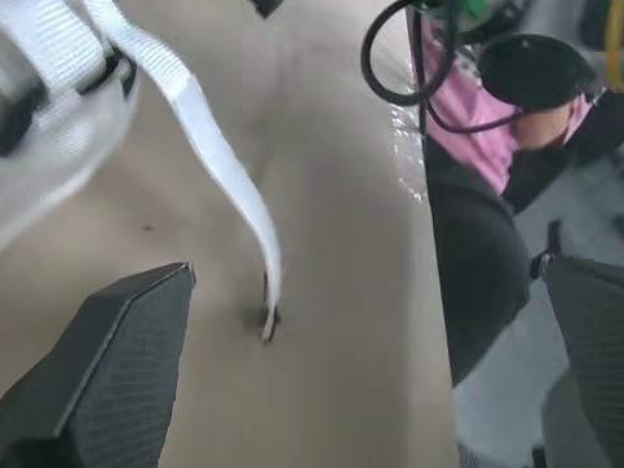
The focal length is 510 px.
Prompt: How far away from the viewer does the spot at pixel (355, 224) sit? Answer in a sentence.
Response: The spot at pixel (355, 224) is at a depth of 24.5 centimetres.

Prompt: the depth at the spot at pixel (610, 347)? Tell me briefly.
Response: The depth of the spot at pixel (610, 347) is 7.7 centimetres.

Prompt: Range to the spot at pixel (610, 304)? Answer in a sentence.
Response: The camera sees the spot at pixel (610, 304) at a depth of 7.7 centimetres.

Prompt: Estimate the true distance between the spot at pixel (12, 243) and the spot at pixel (255, 43). Answer in a sentence.
Response: The distance of the spot at pixel (12, 243) from the spot at pixel (255, 43) is about 20.0 centimetres.

Prompt: which one is more distant the spot at pixel (255, 43) or the spot at pixel (12, 243)
Answer in a sentence.
Response: Of the spot at pixel (255, 43) and the spot at pixel (12, 243), the more remote from the camera is the spot at pixel (255, 43).

